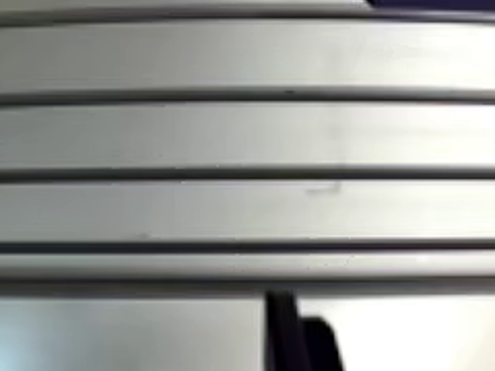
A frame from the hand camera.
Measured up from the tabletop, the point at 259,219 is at 0 cm.
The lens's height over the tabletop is 46 cm.
